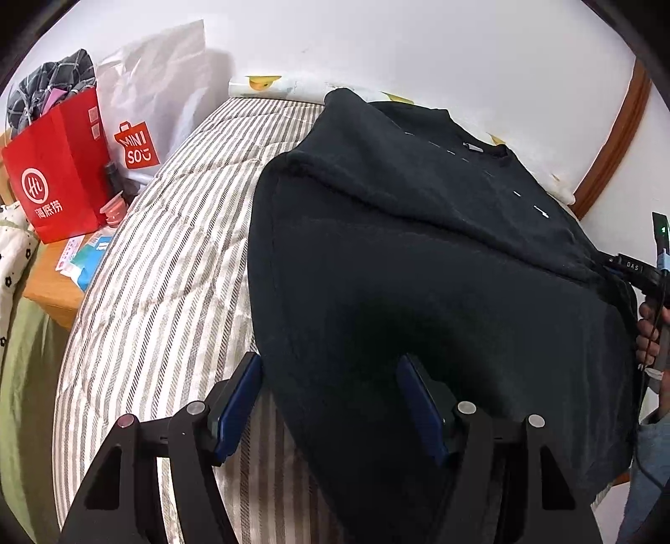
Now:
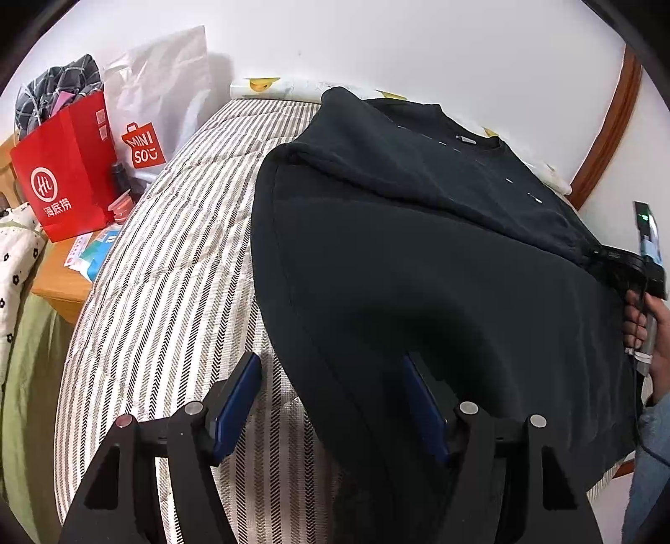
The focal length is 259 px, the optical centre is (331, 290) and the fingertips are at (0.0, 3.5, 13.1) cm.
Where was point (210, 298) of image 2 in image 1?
[204, 337]
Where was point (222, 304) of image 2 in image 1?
[218, 345]
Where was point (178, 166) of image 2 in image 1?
[169, 174]
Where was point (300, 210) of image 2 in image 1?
[304, 234]
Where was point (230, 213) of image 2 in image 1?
[224, 233]
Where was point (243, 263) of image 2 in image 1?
[240, 296]
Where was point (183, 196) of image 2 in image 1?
[173, 211]
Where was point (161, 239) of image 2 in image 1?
[151, 262]
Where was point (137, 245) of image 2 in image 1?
[126, 266]
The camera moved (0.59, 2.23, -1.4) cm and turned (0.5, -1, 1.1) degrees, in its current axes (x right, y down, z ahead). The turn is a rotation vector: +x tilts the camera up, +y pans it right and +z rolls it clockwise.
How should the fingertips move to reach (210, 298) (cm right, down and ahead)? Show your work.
In image 1: (204, 337)
Lens distortion: too large to triangulate
Depth ≈ 13.6 cm
Right of the camera ≈ -6.9 cm
Down from the camera ≈ 0.4 cm
From the fingertips = (right, down, depth) - fingertips = (-6.9, 0.4, 13.6) - (0.0, 3.5, 13.1) = (-6.9, -3.1, 0.5) cm
Would the fingertips close on that exact spot? no
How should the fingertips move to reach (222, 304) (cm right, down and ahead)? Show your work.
In image 1: (218, 345)
Lens distortion: too large to triangulate
Depth ≈ 13.6 cm
Right of the camera ≈ -6.1 cm
Down from the camera ≈ 0.7 cm
From the fingertips = (right, down, depth) - fingertips = (-6.1, 0.7, 13.6) - (0.0, 3.5, 13.1) = (-6.1, -2.8, 0.5) cm
Would the fingertips close on that exact spot? no
